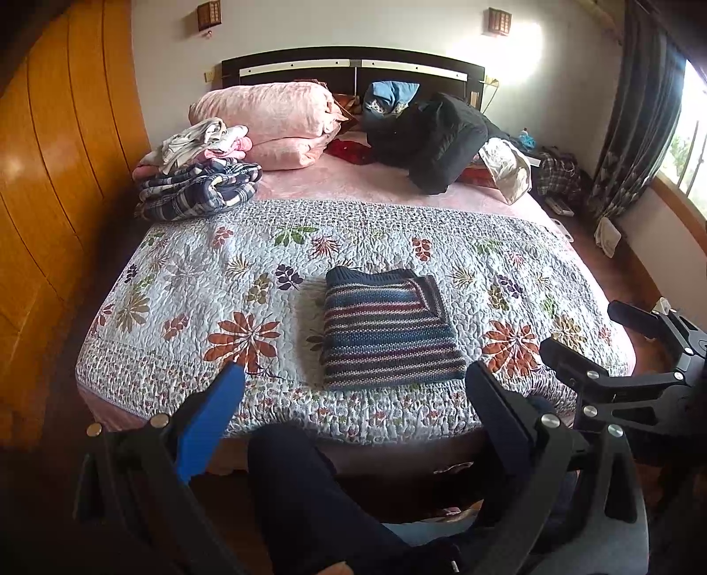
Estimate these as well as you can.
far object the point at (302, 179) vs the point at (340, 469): the point at (302, 179)
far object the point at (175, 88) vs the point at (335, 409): the point at (175, 88)
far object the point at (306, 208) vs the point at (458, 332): the point at (306, 208)
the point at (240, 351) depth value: 20.1 in
